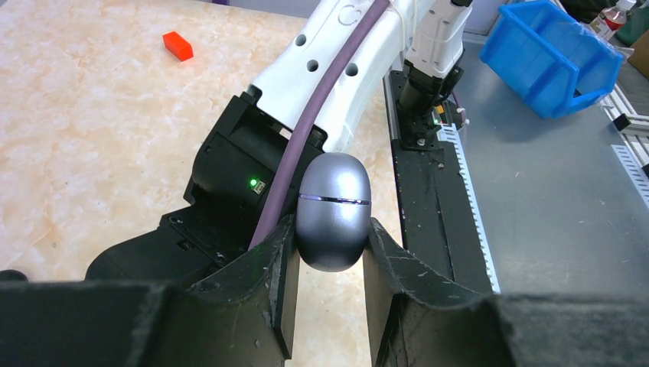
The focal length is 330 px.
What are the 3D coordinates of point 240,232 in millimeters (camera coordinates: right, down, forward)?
(-55, 31, 206)

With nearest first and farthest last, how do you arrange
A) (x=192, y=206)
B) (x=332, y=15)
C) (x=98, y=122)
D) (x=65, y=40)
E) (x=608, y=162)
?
(x=332, y=15)
(x=192, y=206)
(x=98, y=122)
(x=65, y=40)
(x=608, y=162)

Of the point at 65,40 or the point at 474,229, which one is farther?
the point at 65,40

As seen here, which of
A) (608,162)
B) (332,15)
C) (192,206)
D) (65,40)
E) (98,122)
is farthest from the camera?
(608,162)

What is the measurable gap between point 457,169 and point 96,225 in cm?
53.3

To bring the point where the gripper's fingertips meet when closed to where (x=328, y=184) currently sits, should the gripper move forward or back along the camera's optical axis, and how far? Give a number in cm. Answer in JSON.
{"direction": "back", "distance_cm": 3.5}

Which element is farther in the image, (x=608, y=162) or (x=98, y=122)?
(x=608, y=162)

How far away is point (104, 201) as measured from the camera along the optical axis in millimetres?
427

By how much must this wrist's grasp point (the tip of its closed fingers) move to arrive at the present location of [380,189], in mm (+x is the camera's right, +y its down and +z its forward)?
(79, -9, 366)

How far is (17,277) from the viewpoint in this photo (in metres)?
0.351

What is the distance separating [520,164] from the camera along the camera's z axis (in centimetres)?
59.2

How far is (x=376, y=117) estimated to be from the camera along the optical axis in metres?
0.599

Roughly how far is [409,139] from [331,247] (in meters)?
0.485

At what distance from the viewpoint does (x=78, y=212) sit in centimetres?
41.4

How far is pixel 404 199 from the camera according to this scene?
20.11 inches

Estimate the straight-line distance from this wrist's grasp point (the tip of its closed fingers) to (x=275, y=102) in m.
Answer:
0.081

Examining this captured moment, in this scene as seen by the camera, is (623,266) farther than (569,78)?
No

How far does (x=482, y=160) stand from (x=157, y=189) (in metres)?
0.525

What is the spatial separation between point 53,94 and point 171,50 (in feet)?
0.639

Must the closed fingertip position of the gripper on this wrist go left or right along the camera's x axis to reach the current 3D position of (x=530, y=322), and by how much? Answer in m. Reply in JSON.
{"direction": "right", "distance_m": 0.022}

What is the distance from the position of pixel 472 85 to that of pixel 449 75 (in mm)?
240

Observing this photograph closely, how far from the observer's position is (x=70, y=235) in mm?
397

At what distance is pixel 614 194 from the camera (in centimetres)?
59.1

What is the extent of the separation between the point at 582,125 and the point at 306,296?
0.676 metres

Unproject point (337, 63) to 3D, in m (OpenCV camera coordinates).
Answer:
(0.004, -0.063, 0.174)

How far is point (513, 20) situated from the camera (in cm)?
64.7

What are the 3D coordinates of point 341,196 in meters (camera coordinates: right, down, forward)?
(0.004, 0.004, 0.113)
